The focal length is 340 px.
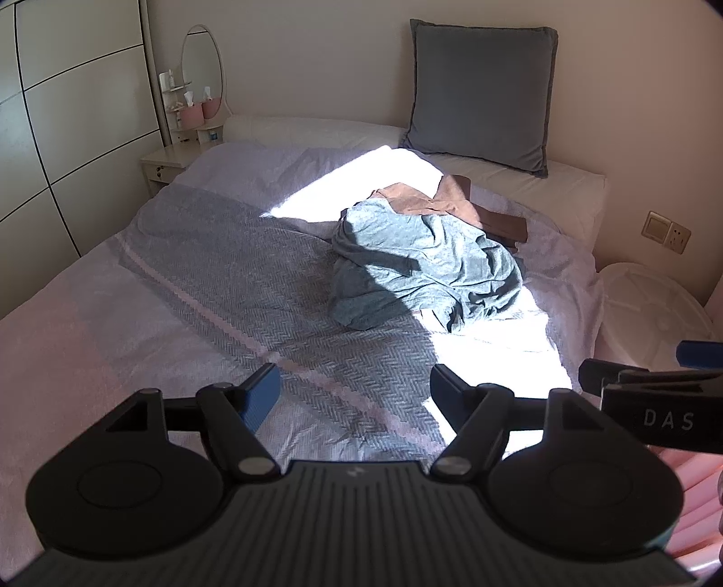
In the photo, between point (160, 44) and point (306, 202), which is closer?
point (306, 202)

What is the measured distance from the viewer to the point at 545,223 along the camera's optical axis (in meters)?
0.656

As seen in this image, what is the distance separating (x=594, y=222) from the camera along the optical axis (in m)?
0.685

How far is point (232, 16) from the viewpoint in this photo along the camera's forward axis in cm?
100.0

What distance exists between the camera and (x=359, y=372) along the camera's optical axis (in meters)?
0.502

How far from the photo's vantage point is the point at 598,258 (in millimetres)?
821

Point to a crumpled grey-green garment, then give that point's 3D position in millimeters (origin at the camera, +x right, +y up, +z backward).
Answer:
(421, 266), at (110, 41, -557)

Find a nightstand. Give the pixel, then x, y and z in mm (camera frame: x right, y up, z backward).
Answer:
[166, 162], at (-908, 620, -1364)

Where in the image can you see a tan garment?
(421, 203)

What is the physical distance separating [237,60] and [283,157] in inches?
29.77

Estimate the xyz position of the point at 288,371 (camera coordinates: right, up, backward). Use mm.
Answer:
(-117, -139, -570)

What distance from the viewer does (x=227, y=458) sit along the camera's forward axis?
62mm

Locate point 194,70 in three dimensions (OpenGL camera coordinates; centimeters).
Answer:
(-81.5, 112.0, -130.5)

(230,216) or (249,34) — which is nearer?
(230,216)

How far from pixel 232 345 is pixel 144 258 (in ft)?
1.593

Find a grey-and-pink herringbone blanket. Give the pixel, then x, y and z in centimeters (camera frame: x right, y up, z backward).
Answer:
(218,280), at (-32.1, 2.6, -74.9)

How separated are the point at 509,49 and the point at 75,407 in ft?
4.151

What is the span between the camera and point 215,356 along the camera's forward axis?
61.1cm

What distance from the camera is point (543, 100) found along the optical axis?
0.623 m

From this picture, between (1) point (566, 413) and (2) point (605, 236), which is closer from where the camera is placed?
(1) point (566, 413)

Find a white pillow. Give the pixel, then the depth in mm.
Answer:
(316, 131), 993 mm

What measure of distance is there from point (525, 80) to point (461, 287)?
0.555 metres

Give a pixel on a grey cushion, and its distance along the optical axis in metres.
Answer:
[479,95], 0.695 metres
